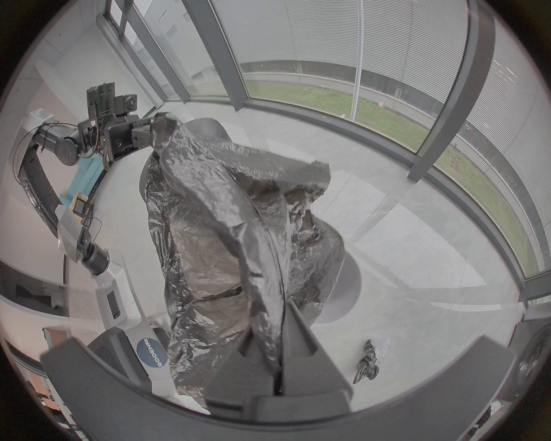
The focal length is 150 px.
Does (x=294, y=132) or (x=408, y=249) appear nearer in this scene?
(x=408, y=249)

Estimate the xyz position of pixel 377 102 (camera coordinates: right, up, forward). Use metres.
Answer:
(0.532, 0.617, 0.549)

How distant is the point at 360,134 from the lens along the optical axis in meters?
0.731

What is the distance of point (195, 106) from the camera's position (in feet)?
4.871

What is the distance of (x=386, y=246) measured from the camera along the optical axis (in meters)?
0.548

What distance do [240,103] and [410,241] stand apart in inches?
62.64

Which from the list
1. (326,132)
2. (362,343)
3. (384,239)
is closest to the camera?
(362,343)

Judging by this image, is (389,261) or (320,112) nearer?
(389,261)

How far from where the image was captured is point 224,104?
128.7cm

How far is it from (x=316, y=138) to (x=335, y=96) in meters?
0.293

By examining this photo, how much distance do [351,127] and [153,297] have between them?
1.598 meters

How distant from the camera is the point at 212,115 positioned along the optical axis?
1238mm

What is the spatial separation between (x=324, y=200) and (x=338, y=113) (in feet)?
2.031

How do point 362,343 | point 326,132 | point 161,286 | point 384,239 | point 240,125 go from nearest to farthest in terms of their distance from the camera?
point 362,343, point 384,239, point 161,286, point 326,132, point 240,125

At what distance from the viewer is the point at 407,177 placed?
2.058 ft

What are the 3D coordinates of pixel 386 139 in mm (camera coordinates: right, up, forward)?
(657, 483, 681)

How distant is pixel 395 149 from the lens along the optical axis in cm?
64.9

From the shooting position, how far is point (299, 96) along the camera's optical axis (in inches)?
33.40

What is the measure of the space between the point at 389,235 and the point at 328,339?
1.662 feet

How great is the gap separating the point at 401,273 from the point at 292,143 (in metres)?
0.902

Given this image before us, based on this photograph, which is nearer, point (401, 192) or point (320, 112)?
point (401, 192)

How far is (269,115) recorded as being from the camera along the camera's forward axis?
1020 mm

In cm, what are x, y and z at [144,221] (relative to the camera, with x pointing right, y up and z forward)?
(-101.9, -0.4, 92.5)
